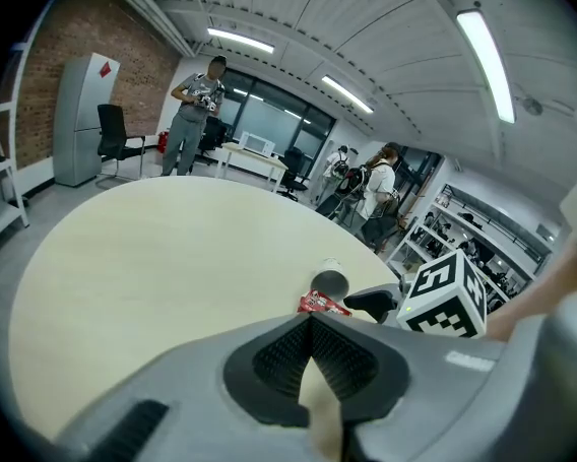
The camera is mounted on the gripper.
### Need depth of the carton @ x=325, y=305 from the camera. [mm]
243

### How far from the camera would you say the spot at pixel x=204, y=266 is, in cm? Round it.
25

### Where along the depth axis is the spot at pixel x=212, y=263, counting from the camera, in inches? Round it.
10

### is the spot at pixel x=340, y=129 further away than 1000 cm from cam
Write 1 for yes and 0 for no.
0

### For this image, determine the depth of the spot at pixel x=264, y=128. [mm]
3981

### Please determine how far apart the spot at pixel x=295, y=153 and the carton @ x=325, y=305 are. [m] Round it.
3.33

